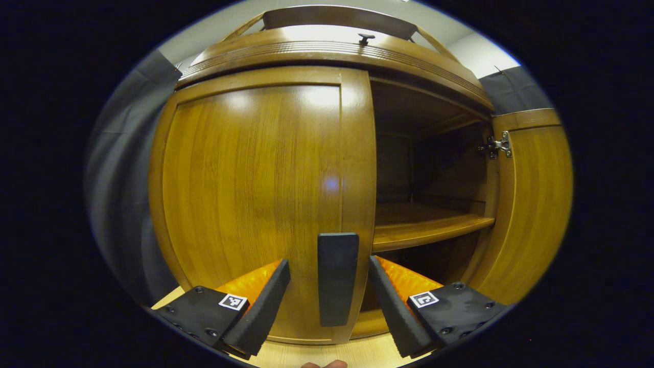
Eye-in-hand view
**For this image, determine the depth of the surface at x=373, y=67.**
The camera is 5.5 inches from the surface at x=373, y=67.

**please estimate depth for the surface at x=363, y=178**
Around 5.6 inches.

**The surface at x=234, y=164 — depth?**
It's about 5.2 inches away.

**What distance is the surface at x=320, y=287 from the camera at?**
I'd say 4.7 inches.

